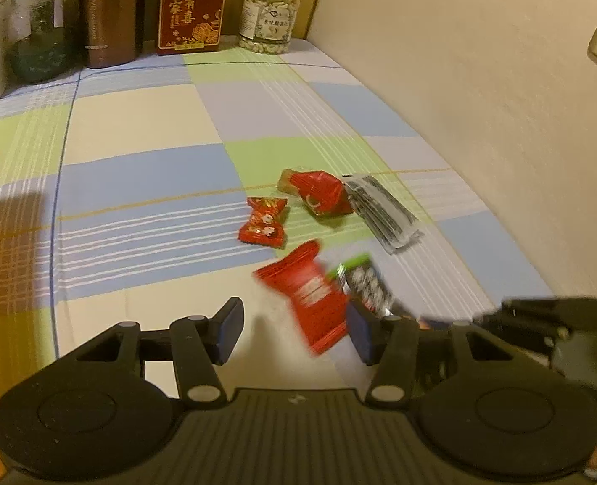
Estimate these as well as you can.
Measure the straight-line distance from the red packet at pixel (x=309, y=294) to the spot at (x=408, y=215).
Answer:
0.123 m.
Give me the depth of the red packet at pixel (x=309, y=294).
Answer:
0.213 m.
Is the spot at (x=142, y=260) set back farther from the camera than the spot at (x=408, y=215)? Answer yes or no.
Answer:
No.
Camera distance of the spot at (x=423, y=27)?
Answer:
0.354 m.
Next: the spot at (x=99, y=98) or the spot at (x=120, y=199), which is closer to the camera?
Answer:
The spot at (x=120, y=199).
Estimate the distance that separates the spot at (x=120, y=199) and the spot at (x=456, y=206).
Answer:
0.354 m.
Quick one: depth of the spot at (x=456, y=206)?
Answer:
0.337 m.
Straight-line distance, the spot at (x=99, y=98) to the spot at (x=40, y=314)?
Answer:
0.291 m.
